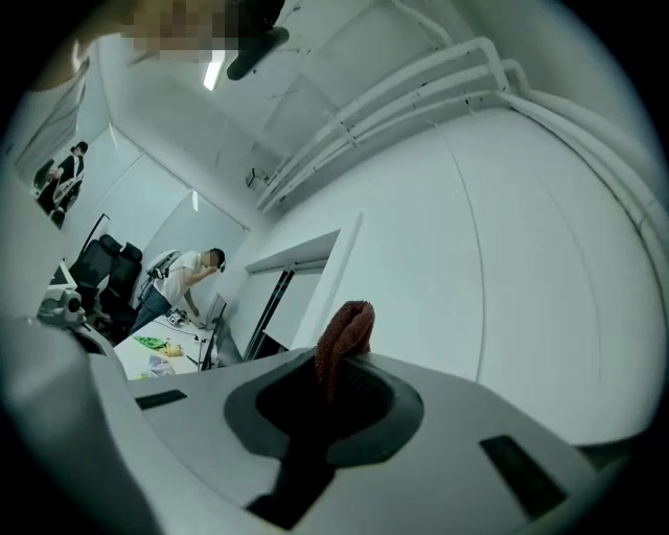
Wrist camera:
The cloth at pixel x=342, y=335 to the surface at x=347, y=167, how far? 201.2 cm.
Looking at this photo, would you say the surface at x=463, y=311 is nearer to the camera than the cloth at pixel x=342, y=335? No.
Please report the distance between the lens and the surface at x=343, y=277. 62.2 cm.
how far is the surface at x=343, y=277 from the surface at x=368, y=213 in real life 36.6 cm.
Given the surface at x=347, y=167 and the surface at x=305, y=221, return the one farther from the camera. The surface at x=347, y=167.
